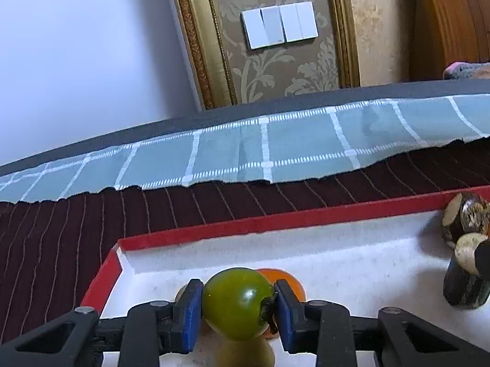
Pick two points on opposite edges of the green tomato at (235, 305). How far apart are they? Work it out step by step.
Actual size ≈ 3.1 cm
Endpoints: (230, 339), (241, 267)
Size in pixels = √((241 − 230)² + (339 − 267)²) = 73 px
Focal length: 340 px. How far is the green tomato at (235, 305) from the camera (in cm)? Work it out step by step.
Distance = focal length × actual size ÷ size in pixels = 340 × 3.1 ÷ 73 = 14.4 cm
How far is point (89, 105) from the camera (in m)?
0.764
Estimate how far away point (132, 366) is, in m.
0.068
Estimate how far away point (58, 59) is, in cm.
68.4
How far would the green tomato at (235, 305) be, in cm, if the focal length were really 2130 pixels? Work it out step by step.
Distance = focal length × actual size ÷ size in pixels = 2130 × 3.1 ÷ 73 = 90.5 cm
